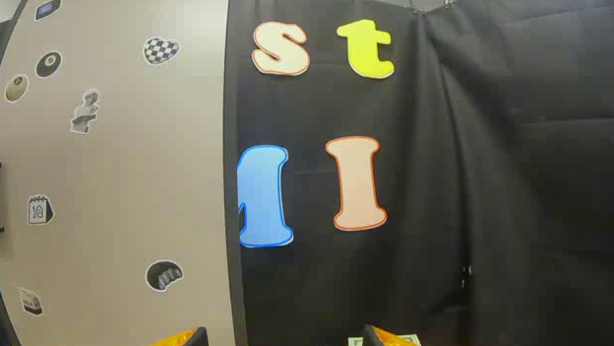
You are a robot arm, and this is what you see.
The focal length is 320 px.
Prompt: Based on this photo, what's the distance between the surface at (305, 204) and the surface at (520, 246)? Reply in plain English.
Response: From the surface at (305, 204) to the surface at (520, 246) it is 23.7 inches.

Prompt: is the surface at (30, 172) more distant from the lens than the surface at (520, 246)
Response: No.

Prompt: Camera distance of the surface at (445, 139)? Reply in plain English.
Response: The surface at (445, 139) is at a depth of 34.9 inches.

